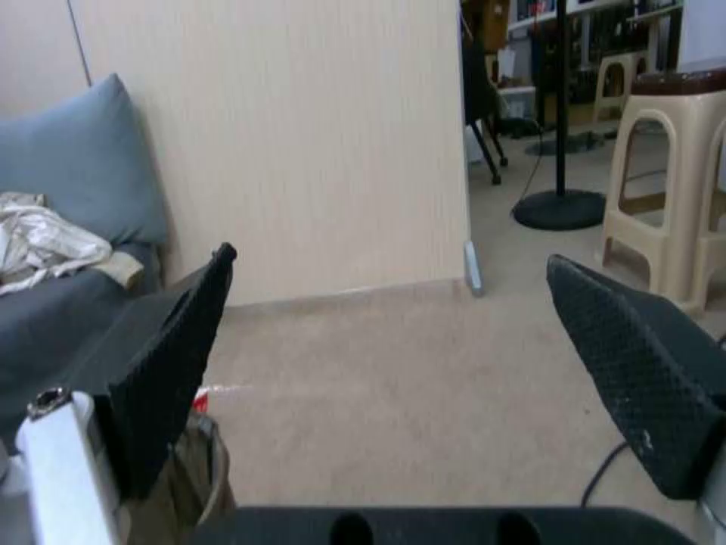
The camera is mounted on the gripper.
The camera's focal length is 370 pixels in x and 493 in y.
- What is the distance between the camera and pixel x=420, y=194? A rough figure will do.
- That's 1.3 m.
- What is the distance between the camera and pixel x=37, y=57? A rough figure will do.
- That's 1.3 m.
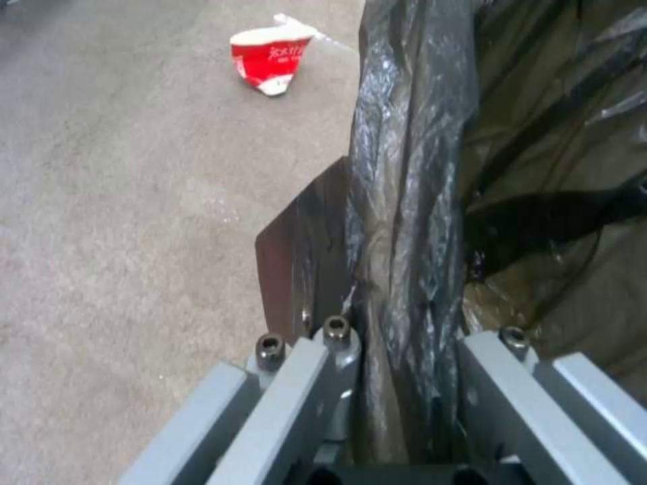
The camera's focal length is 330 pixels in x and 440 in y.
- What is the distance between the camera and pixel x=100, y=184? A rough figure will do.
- That's 0.4 m.
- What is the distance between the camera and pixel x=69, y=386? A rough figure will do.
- That's 0.3 m.
